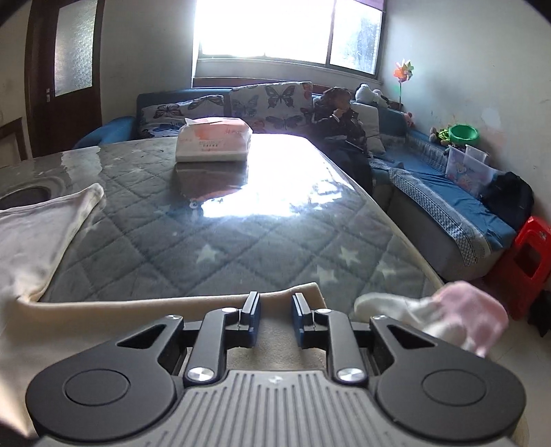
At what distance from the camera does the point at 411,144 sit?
1.950 m

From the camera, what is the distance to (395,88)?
2241mm

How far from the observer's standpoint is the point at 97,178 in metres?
0.336

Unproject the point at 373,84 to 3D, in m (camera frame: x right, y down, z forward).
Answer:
(1.154, -1.822, 2.471)

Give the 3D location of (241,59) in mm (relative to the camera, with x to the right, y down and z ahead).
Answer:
(-337, -1783, 2079)

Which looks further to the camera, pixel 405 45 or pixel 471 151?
pixel 405 45

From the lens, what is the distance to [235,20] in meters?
1.893

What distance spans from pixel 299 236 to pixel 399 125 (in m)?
2.320

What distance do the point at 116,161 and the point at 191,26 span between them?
1799mm

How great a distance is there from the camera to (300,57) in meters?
2.283

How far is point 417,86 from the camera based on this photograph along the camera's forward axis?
1.921 meters

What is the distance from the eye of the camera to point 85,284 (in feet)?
0.551

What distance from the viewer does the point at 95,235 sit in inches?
8.68

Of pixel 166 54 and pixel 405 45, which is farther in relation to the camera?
pixel 405 45

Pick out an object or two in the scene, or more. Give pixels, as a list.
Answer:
- red stool (530,261)

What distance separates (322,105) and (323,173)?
1.558 m

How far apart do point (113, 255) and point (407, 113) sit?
2678 millimetres
